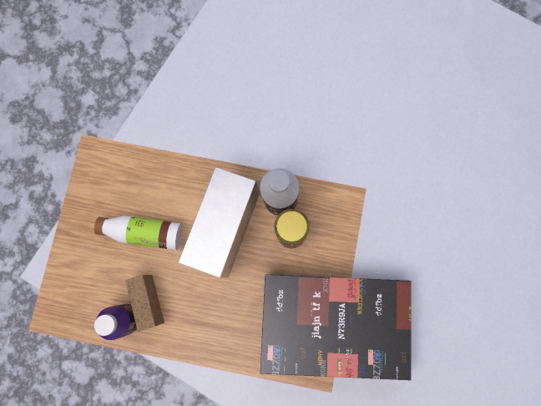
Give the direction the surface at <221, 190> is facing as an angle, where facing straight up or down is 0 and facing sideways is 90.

0°

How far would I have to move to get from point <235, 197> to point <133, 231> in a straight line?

195 mm

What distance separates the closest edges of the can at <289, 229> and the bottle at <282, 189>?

6 mm

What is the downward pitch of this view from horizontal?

82°

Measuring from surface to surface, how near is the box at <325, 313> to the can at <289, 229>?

46 mm

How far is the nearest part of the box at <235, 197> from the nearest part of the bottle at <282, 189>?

9 mm

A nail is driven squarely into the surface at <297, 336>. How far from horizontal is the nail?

90°

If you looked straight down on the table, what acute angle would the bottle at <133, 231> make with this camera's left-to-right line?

8°

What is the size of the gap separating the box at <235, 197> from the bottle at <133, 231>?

29 mm

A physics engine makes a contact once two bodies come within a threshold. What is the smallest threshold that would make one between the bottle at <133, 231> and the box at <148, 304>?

46 mm

